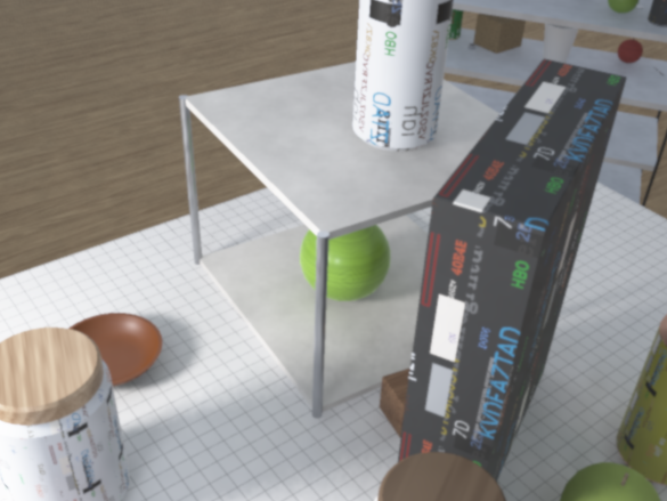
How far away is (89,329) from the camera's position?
0.658 metres

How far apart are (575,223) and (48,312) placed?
458mm

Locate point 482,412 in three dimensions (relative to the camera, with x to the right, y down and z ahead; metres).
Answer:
(0.083, 0.090, 0.428)

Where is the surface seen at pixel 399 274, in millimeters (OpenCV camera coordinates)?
(63, 23, 743)

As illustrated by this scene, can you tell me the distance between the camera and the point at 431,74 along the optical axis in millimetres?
561

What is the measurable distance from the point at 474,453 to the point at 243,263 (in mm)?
361

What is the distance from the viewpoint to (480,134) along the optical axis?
62.5 cm

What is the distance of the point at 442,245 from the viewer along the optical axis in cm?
38.2

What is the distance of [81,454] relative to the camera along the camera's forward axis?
18.65 inches

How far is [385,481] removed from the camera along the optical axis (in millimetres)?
373

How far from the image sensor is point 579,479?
499 millimetres

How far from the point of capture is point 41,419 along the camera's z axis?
44.8 cm

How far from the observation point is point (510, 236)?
1.186 feet

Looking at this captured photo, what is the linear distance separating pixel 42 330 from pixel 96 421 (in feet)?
0.230

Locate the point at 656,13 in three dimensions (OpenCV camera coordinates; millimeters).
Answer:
(736, -540, 1784)
